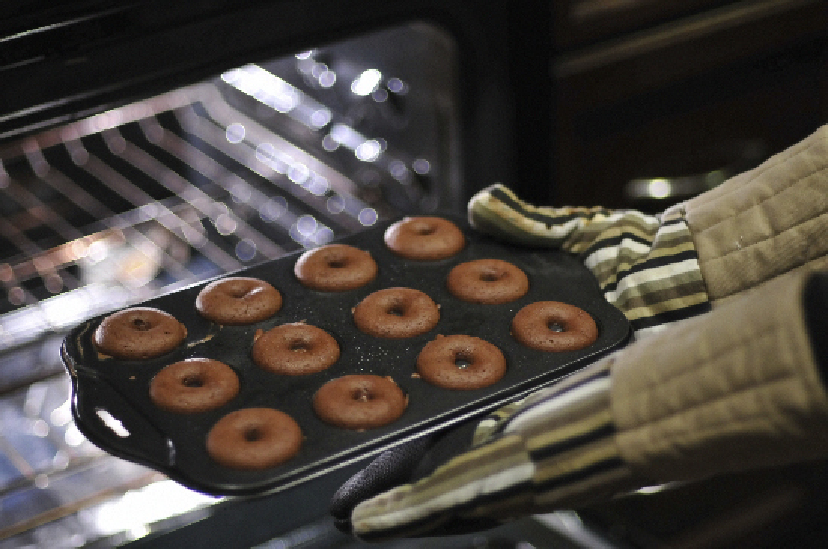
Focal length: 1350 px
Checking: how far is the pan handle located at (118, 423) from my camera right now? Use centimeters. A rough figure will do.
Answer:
79
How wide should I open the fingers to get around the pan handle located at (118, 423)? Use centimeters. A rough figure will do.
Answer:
3
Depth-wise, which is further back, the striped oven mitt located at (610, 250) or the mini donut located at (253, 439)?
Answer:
striped oven mitt
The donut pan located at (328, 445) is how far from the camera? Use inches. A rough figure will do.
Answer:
30
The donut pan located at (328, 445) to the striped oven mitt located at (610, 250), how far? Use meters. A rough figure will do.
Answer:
0.25
